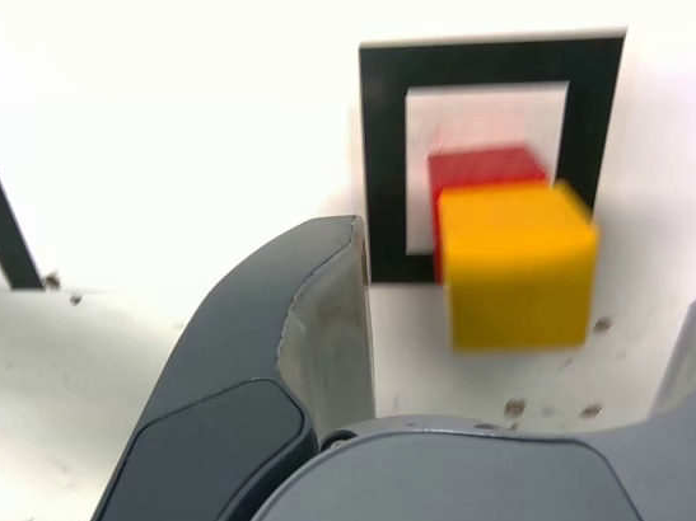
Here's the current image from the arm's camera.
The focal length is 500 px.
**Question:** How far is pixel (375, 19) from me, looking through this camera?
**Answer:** 18.4 centimetres

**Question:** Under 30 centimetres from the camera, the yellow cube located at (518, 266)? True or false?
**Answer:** true

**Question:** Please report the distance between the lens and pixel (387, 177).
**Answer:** 21.2 centimetres

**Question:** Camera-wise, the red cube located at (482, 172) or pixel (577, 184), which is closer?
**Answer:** the red cube located at (482, 172)

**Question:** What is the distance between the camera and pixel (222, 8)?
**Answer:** 18.8 centimetres

